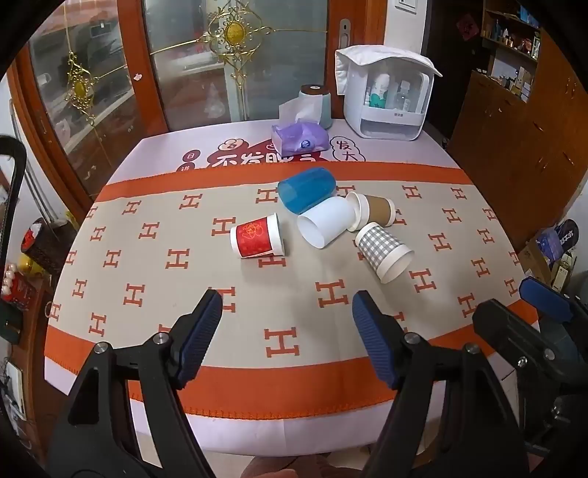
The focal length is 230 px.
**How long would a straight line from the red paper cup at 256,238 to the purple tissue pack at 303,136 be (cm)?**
around 35.2 cm

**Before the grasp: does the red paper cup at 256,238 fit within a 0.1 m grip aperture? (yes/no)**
yes

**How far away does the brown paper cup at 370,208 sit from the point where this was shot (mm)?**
around 384 mm

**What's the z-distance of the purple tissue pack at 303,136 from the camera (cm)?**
around 56.9 cm

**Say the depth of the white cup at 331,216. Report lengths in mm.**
around 387 mm

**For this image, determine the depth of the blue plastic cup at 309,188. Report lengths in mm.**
around 431 mm

